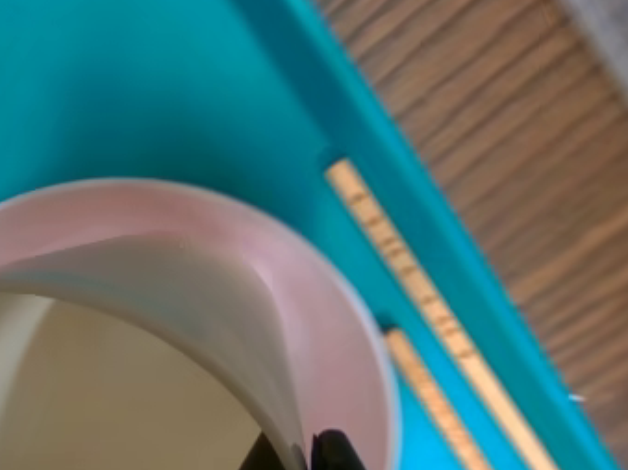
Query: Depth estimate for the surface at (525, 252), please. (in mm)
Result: 193 mm
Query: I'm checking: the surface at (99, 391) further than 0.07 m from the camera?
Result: yes
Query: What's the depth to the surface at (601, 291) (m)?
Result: 0.199 m
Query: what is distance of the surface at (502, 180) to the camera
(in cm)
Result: 18.8 cm
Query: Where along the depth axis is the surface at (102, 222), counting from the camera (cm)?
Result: 12.8 cm
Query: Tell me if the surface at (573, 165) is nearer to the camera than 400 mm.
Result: yes
